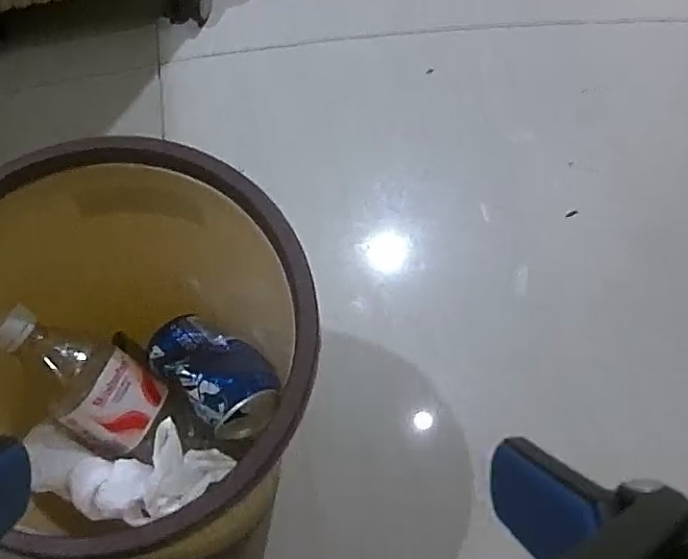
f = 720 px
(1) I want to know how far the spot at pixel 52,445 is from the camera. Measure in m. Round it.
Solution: 0.47 metres
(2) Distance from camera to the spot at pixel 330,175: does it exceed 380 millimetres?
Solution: Yes
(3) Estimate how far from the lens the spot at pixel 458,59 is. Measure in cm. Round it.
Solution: 82 centimetres
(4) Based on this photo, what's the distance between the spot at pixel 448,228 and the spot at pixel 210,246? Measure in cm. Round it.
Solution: 31 centimetres
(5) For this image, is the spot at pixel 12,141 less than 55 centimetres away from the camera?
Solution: No
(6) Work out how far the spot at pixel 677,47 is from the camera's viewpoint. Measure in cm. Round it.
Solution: 87 centimetres
